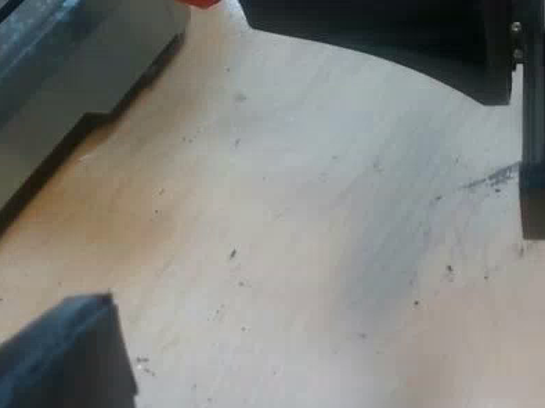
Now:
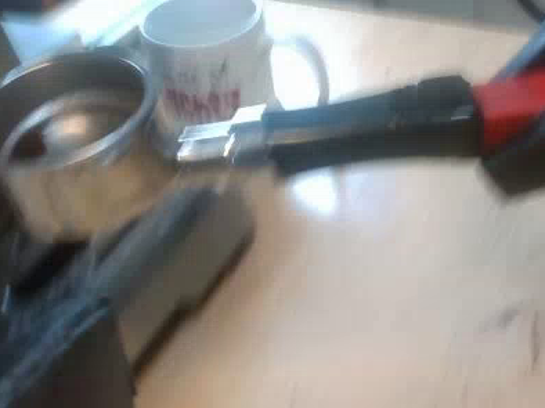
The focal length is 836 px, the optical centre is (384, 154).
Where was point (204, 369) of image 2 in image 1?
[113, 203]
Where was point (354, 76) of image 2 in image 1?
out of view
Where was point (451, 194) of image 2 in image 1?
hidden
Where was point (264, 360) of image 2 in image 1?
[196, 198]
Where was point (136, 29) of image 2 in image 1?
out of view
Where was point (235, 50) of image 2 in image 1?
out of view
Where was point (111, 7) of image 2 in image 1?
out of view
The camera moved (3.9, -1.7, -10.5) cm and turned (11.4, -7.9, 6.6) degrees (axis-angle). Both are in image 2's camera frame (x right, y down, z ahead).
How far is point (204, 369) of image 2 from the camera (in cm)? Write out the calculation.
Same point in image 1: (113, 203)
Lens distortion: small
Without the rotation = (113, 203) rotated by (-11.4, 7.9, -6.6) degrees = (246, 394)
Parallax in x = 246 - 204 = 42 px
Pixels from centre = 246 - 384 = -138 px
Depth = (focal length * move right - pixels from centre * move ahead) / parallax = (836 * 3.9 - (-138) * (-10.5)) / 42 = (3260.4 - 1449) / 42 = 1811.4 / 42 = 43.1 cm
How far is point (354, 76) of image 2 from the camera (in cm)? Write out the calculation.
Same point in image 1: out of view, so can't triangulate
Depth: about 65.9 cm
